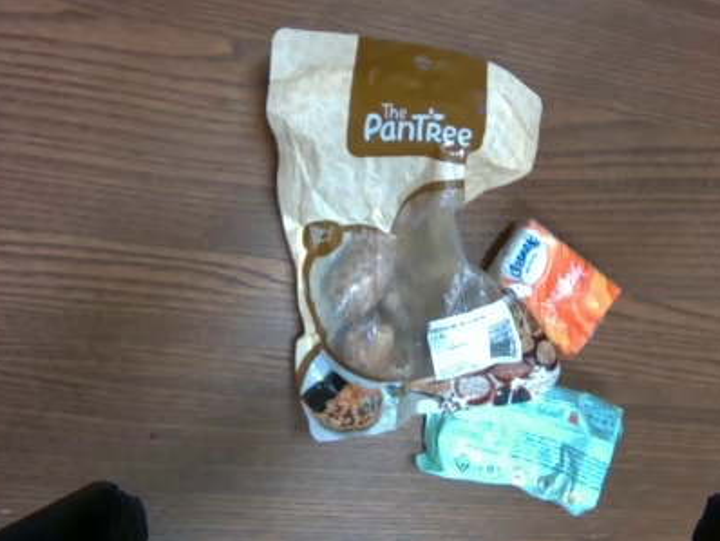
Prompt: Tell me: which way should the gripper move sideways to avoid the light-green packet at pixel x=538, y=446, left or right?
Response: Left

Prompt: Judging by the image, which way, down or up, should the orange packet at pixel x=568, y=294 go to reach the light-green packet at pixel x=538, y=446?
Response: Down

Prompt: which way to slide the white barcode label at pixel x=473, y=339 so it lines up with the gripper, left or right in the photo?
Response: Left

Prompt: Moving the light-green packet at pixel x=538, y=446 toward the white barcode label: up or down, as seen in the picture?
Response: Up

